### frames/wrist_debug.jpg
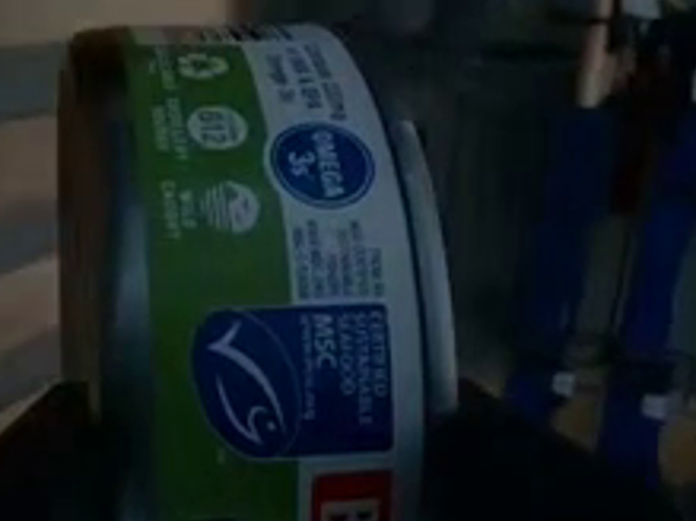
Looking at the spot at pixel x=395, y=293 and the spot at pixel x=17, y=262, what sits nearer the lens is the spot at pixel x=395, y=293.
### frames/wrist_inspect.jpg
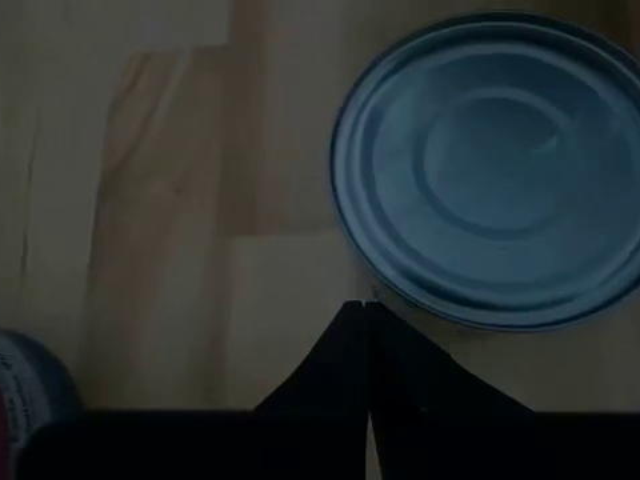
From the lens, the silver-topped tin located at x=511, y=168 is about 11.1 cm away.
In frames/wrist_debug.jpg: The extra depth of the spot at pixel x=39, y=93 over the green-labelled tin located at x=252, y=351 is 8.4 cm.
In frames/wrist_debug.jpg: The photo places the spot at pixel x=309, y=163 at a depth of 9.9 cm.
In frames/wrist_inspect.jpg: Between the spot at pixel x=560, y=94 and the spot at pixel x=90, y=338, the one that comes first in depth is the spot at pixel x=560, y=94.
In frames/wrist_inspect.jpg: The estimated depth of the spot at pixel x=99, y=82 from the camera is 17.2 cm.
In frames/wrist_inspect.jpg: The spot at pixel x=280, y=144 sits 15.3 cm from the camera.
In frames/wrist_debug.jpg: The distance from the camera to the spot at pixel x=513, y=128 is 389.1 cm.
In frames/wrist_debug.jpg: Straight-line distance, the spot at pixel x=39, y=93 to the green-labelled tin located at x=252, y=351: 10.3 cm.
